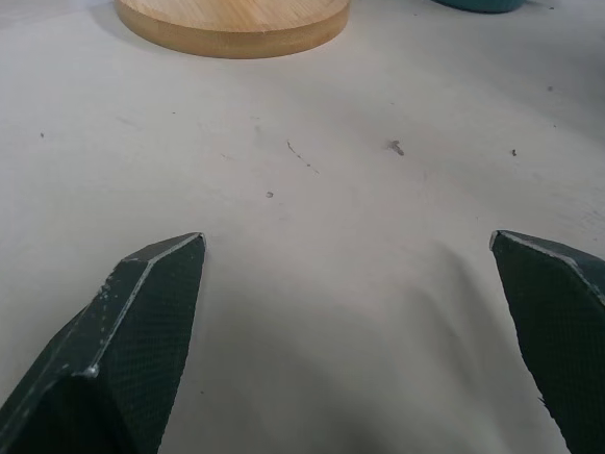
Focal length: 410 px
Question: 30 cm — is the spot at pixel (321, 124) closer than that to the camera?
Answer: Yes.

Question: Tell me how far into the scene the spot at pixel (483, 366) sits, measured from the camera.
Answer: The spot at pixel (483, 366) sits about 10 cm away.

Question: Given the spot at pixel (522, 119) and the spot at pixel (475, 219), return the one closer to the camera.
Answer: The spot at pixel (475, 219) is closer.

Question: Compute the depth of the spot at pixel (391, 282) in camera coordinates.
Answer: Close to 11 cm.

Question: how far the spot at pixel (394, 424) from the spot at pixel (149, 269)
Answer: The distance is about 6 cm.

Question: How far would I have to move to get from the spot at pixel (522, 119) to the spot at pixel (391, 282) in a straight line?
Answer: Around 11 cm.

